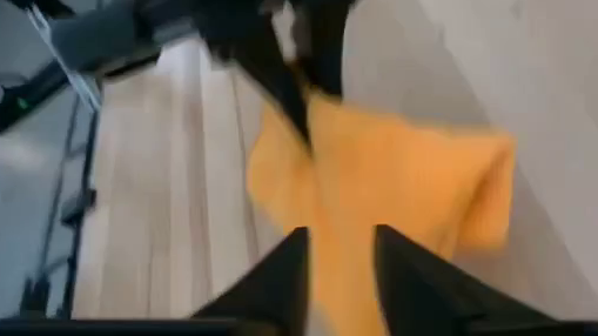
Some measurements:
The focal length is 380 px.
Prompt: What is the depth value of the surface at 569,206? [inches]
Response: 8.0 inches.

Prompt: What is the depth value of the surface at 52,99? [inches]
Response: 25.6 inches.

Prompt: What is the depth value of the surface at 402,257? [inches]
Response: 3.2 inches.

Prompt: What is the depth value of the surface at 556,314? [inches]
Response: 7.3 inches.

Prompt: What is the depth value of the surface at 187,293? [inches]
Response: 12.4 inches.

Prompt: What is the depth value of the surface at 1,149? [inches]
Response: 116.5 inches.

